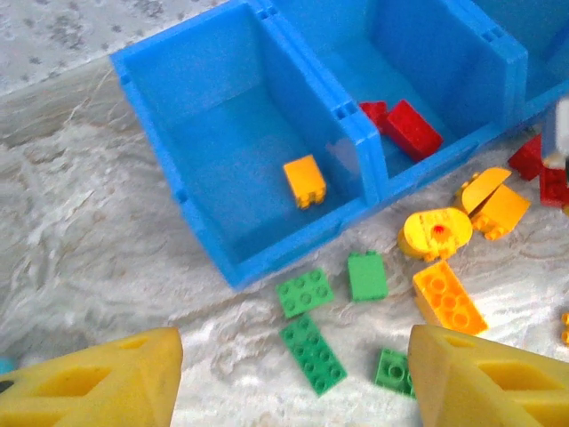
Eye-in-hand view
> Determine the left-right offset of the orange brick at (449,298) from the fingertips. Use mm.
132 mm to the right
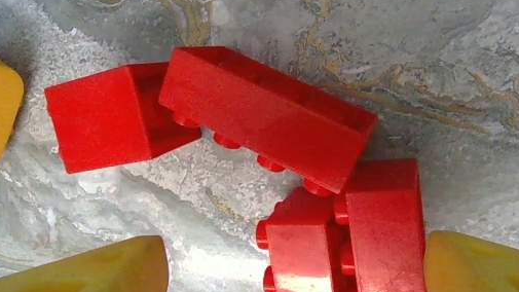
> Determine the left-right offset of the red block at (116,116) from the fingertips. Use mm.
59 mm to the left
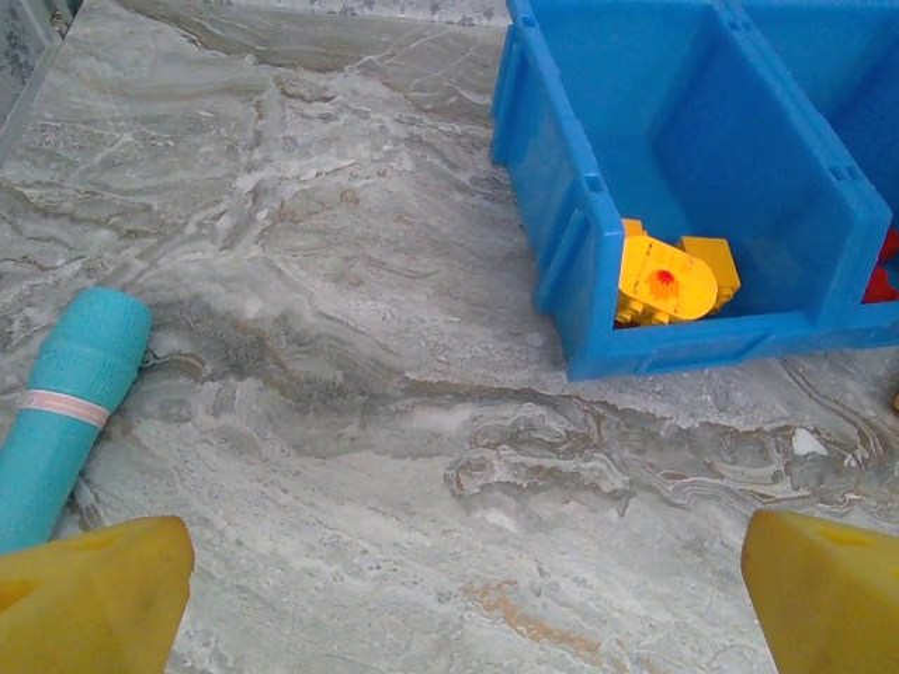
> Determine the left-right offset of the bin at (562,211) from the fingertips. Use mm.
53 mm to the right
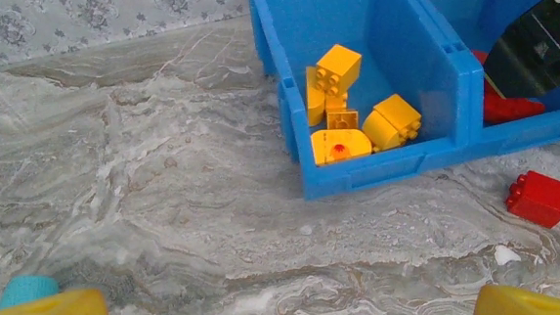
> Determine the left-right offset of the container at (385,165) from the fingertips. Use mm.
86 mm to the right
